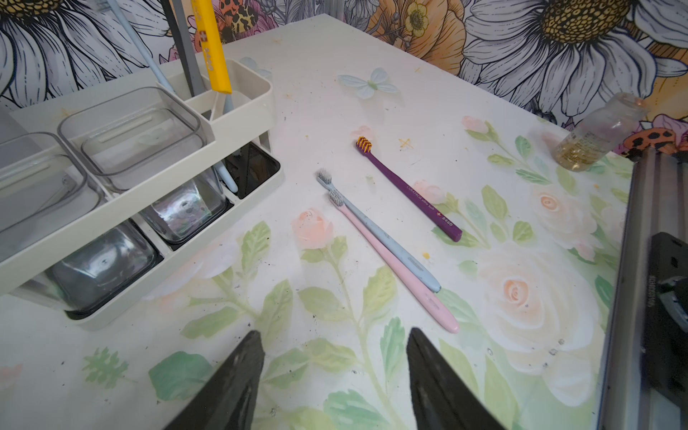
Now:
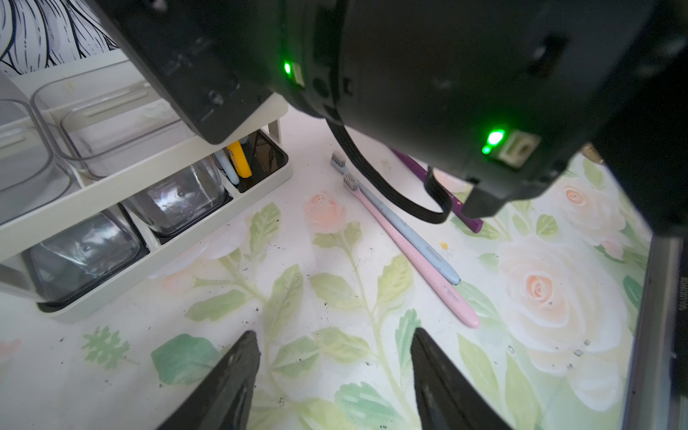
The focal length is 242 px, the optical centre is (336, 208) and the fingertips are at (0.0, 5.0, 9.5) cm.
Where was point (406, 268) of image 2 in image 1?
[390, 279]
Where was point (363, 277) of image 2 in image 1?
[350, 289]
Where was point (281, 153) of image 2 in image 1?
[272, 160]
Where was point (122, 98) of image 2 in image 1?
[131, 123]
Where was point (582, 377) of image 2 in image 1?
[557, 374]
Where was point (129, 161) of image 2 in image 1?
[145, 175]
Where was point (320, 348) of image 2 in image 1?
[309, 358]
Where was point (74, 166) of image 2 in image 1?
[102, 182]
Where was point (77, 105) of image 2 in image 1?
[94, 132]
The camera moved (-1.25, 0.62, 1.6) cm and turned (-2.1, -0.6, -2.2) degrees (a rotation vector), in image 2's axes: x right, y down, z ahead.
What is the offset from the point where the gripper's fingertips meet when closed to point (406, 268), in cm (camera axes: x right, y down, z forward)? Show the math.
Same point in image 1: (390, 279)
Lens distortion: small
Corrected for the turn = (390, 279) rotated by (2.1, 0.6, 2.2) degrees = (390, 272)
Parallax in x = 390 - 406 = -16 px
Pixels from centre = 390 - 336 = 54 px
Depth = (focal length * move right - pixels from centre * move ahead) / parallax = (242 * (-1.25) - 54 * 1.6) / (-16) = (-302.5 - 86.4) / (-16) = -388.9 / (-16) = 24.3 cm
Right of the camera: about 7.0 cm
Down from the camera: about 5.7 cm
From the fingertips = (right, down, depth) - fingertips = (7.0, 5.7, 24.3) - (0.0, 5.0, 9.5) = (7.0, 0.7, 14.8) cm
Would the fingertips close on that exact spot? no
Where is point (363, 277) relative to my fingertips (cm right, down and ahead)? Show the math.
Same point in image 1: (350, 289)
Lens distortion: small
Corrected for the turn = (350, 289) rotated by (2.1, 0.6, 2.2) degrees = (349, 280)
Parallax in x = 349 - 363 = -14 px
Pixels from centre = 349 - 336 = 13 px
Depth = (focal length * move right - pixels from centre * move ahead) / parallax = (242 * (-1.25) - 13 * 1.6) / (-14) = (-302.5 - 20.8) / (-14) = -323.3 / (-14) = 23.1 cm
Right of the camera: about 2.6 cm
Down from the camera: about 6.2 cm
From the fingertips = (right, down, depth) - fingertips = (2.6, 6.2, 23.1) - (0.0, 5.0, 9.5) = (2.6, 1.2, 13.6) cm
Would the fingertips close on that exact spot? no
